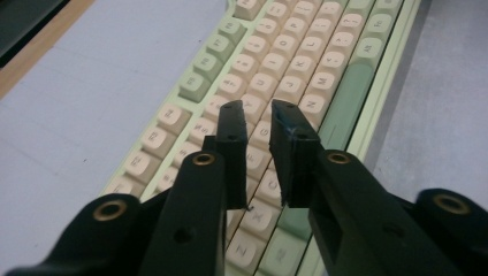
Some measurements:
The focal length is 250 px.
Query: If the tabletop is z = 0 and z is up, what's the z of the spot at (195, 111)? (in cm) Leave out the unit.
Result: 2.9
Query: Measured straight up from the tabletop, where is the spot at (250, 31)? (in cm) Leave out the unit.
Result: 3.0
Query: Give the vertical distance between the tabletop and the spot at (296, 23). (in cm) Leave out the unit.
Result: 3.1
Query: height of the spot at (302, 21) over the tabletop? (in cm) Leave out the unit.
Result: 3.1
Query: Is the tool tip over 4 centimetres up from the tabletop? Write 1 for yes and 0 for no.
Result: 1
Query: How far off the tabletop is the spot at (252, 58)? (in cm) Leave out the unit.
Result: 3.4
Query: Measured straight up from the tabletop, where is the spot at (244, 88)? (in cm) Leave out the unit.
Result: 3.0
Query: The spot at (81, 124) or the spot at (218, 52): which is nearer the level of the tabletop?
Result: spot at (81, 124)
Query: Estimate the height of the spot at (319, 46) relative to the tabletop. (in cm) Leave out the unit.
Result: 3.0
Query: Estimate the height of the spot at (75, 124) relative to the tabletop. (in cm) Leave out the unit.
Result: 0.0
